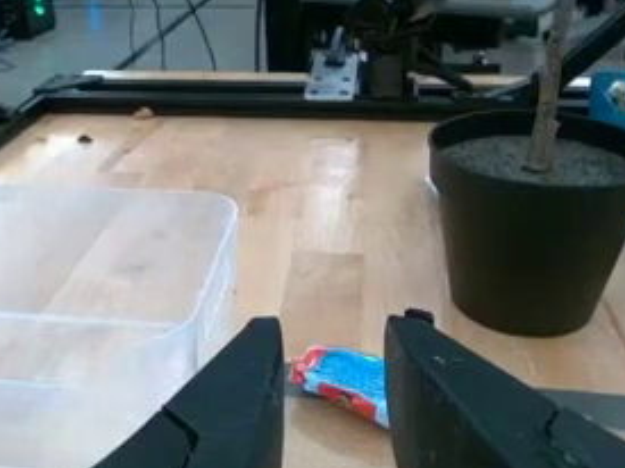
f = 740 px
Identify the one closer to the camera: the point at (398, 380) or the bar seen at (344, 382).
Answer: the point at (398, 380)
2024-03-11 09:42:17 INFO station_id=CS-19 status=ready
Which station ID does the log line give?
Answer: The station ID is CS-19.
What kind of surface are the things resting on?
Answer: They are resting on a light wooden tabletop.
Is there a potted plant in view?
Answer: Yes, a plant in a dark pot stands on the right.
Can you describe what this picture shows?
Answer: Two black gripper fingers reach toward a small blue and red wrapped packet on a wooden table, with a clear plastic container on the left and a potted plant on the right.
